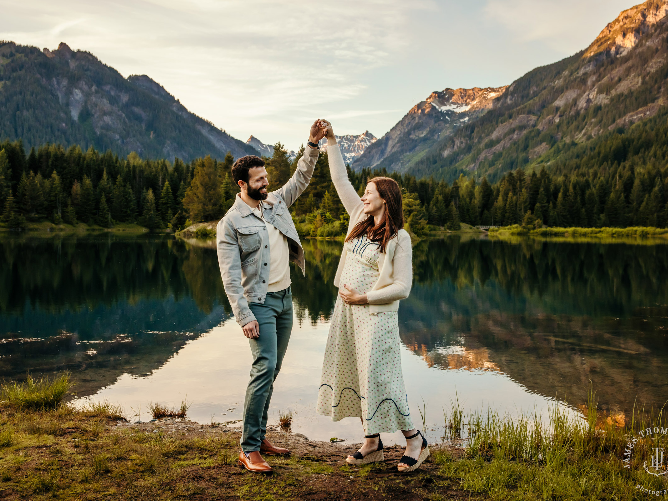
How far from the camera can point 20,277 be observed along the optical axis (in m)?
22.7

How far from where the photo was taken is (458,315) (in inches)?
666

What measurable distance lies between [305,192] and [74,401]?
62.5 metres

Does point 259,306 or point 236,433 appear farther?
point 236,433

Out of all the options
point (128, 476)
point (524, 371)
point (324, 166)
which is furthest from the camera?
point (324, 166)

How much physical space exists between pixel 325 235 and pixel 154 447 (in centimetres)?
5870

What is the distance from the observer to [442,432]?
6.71 m

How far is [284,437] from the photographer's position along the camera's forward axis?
6.12 meters

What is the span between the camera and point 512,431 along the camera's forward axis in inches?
221

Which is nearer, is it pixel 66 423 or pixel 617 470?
pixel 617 470

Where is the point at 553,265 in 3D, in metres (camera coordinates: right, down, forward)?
(15.20, 1.04, 33.76)

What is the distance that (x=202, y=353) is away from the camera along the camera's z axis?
436 inches

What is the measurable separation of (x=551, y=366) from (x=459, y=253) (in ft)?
116

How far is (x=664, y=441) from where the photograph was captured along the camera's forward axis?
5.73 meters

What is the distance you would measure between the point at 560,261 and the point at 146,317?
3149 centimetres

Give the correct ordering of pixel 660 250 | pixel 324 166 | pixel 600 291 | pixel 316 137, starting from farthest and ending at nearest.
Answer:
pixel 324 166
pixel 660 250
pixel 600 291
pixel 316 137

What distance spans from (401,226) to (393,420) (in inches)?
70.5

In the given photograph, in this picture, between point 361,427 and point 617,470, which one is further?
point 361,427

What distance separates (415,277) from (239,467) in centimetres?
2234

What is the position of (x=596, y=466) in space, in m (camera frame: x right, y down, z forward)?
(2.59, 2.13, 4.82)

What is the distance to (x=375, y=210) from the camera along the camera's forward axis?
4.59 m

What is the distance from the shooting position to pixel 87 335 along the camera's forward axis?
41.3 feet

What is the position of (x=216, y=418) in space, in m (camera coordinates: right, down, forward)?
(-1.72, 2.45, 7.00)
